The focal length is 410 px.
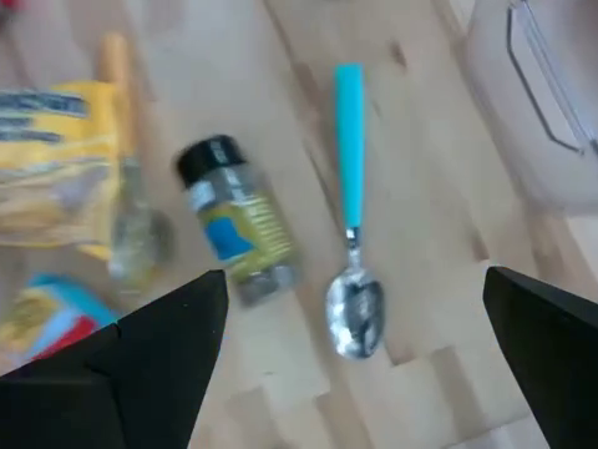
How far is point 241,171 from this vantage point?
254 millimetres

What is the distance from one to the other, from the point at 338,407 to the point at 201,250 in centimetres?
14.3

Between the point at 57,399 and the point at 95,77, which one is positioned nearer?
the point at 57,399

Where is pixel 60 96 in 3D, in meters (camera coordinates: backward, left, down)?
(-0.280, 0.158, -0.085)

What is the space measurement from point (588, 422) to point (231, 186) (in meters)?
0.208

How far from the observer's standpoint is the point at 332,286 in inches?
10.57

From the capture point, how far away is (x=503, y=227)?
10.36 inches

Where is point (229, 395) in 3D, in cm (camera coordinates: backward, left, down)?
(-28.2, 4.7, 11.7)

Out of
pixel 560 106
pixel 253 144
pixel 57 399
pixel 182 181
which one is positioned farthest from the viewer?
pixel 253 144

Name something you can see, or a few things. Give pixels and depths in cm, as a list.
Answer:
- small seasoning jar (237, 223): 24.3 cm

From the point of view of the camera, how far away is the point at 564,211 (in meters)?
0.258

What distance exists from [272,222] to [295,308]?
0.214ft

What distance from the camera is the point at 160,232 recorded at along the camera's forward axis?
289 mm

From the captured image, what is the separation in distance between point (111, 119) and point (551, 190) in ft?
0.980

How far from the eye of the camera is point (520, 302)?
95mm

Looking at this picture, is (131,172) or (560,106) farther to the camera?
(131,172)

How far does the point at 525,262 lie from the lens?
260 mm

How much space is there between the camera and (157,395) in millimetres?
74
